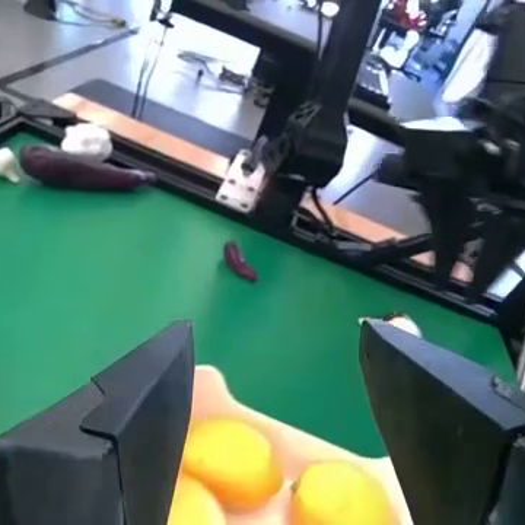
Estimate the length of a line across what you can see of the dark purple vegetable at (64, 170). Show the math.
Physical span ≈ 14.0 cm
Edges: (20, 159), (136, 188)
Span in the image = √((136 - 20)² + (188 - 159)²) = 120 px
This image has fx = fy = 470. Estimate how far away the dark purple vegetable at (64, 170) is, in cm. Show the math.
Distance from the camera = focal length × physical span / span in the image = 470 × 14.0 / 120 = 54.8 cm
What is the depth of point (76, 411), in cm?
6.4
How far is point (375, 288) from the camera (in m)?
0.64
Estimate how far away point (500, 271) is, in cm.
34.8
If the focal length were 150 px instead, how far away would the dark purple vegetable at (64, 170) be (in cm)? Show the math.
Distance from the camera = focal length × physical span / span in the image = 150 × 14.0 / 120 = 17.5 cm
